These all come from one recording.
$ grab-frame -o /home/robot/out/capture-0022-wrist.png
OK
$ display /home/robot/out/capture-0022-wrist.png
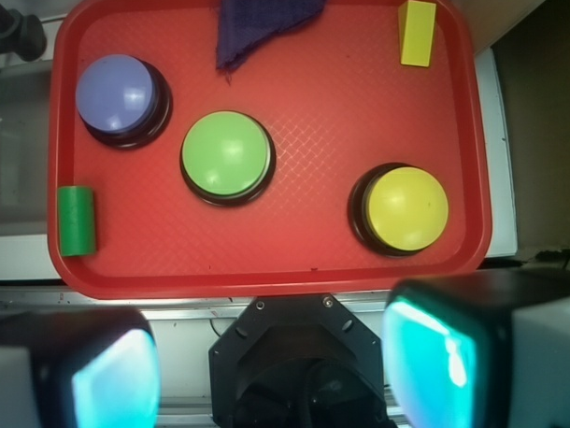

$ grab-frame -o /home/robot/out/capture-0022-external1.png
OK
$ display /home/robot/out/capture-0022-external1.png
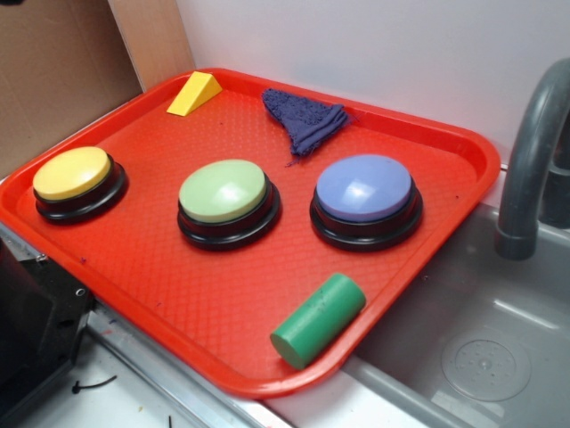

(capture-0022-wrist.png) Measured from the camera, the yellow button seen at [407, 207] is twenty-six centimetres away.
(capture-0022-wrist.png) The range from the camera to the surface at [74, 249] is twenty-six centimetres.
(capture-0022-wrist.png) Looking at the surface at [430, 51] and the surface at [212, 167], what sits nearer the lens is the surface at [212, 167].
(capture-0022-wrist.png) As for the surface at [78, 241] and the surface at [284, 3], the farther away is the surface at [284, 3].
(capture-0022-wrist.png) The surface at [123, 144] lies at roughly twenty-eight centimetres from the camera.
